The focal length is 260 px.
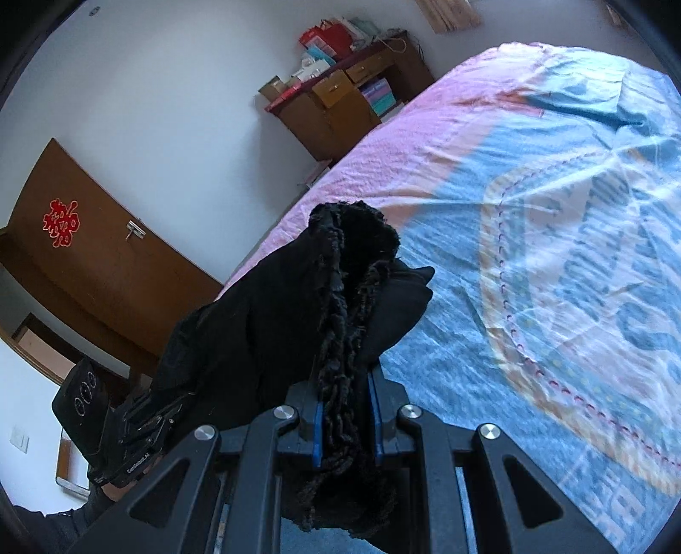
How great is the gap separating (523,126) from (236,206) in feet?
6.312

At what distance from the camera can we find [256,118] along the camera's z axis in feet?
5.159

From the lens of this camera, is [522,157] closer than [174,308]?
Yes

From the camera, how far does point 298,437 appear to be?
0.070 metres

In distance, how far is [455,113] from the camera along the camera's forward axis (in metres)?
0.342

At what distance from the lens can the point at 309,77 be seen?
1.223m

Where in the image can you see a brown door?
(85, 264)

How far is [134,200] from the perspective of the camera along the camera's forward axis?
1.333 m

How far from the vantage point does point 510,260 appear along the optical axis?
0.641ft

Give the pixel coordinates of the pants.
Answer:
(298, 307)

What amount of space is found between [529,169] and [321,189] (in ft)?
1.051

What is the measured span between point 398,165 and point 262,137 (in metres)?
1.810

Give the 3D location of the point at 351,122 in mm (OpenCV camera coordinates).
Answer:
(53, -1086, 1411)

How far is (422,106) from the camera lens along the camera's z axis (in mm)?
444

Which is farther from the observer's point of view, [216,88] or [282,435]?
[216,88]

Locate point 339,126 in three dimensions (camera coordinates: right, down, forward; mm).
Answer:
(-25, -1037, 1390)

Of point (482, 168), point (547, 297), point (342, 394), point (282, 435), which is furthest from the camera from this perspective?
point (482, 168)

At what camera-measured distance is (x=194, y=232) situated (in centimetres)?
168.6

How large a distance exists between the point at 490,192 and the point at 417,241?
101 mm
